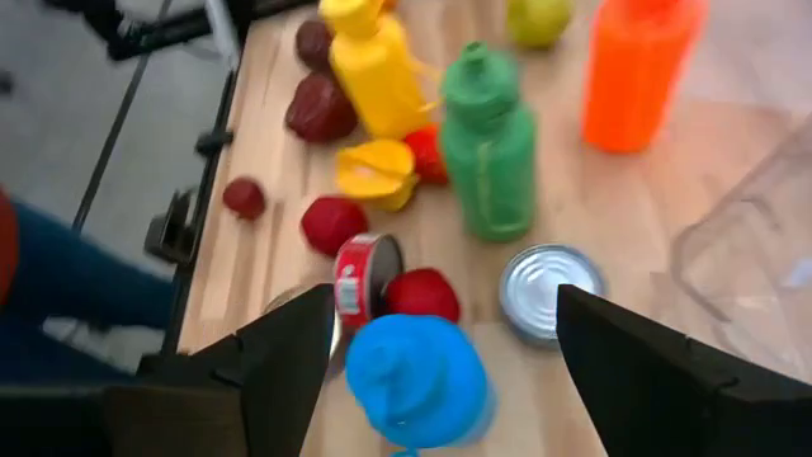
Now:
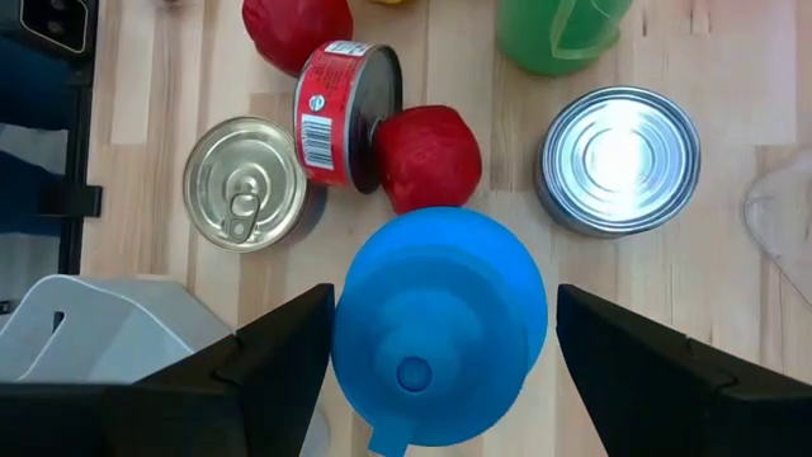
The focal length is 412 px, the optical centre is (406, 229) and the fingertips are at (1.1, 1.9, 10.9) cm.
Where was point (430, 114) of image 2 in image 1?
[421, 273]
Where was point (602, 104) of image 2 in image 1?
[533, 256]
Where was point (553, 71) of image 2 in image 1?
[502, 239]
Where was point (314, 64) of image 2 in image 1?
[344, 249]
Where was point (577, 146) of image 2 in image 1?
[525, 284]
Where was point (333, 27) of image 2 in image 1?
[355, 227]
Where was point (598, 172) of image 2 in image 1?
[541, 300]
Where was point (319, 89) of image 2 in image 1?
[348, 263]
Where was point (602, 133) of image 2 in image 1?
[538, 274]
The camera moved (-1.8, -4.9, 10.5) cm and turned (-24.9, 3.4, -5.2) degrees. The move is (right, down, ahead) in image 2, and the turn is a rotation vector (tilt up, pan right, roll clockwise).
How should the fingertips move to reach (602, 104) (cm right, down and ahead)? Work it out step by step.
Same point in image 1: (533, 256)
Lens distortion: small
With the camera's turn undone = (533, 256) rotated by (24.9, -3.4, 5.2) degrees = (519, 82)
Disparity in x = 519 - 602 = -83 px
Pixels from centre = 519 - 406 = 113 px
Depth = (focal length * move right - pixels from centre * move ahead) / disparity = (412 * (-1.8) - 113 * 10.5) / (-83) = (-741.6 - 1186.5) / (-83) = -1928.1 / (-83) = 23.2 cm
Right of the camera = (x - centre x) * depth / focal length = (602 - 406) * 23.2 / 412 = 11.0 cm
Down from the camera = (y - centre y) * depth / focal length = (104 - 229) * 23.2 / 412 = -7.0 cm
Offset = (right, down, depth) - fingertips = (11.0, -7.0, 23.2) - (1.1, 1.9, 10.9) = (9.9, -8.9, 12.3) cm
Is that point where the fingertips would close? no
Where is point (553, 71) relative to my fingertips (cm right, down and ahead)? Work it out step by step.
Same point in image 1: (502, 239)
Lens distortion: small
With the camera's turn undone = (502, 239) rotated by (24.9, -3.4, 5.2) degrees = (490, 60)
Disparity in x = 490 - 553 = -63 px
Pixels from centre = 490 - 406 = 84 px
Depth = (focal length * move right - pixels from centre * move ahead) / disparity = (412 * (-1.8) - 84 * 10.5) / (-63) = (-741.6 - 882) / (-63) = -1623.6 / (-63) = 25.8 cm
Right of the camera = (x - centre x) * depth / focal length = (553 - 406) * 25.8 / 412 = 9.2 cm
Down from the camera = (y - centre y) * depth / focal length = (71 - 229) * 25.8 / 412 = -9.9 cm
Offset = (right, down, depth) - fingertips = (9.2, -9.9, 25.8) - (1.1, 1.9, 10.9) = (8.1, -11.8, 14.9) cm
Is that point where the fingertips would close? no
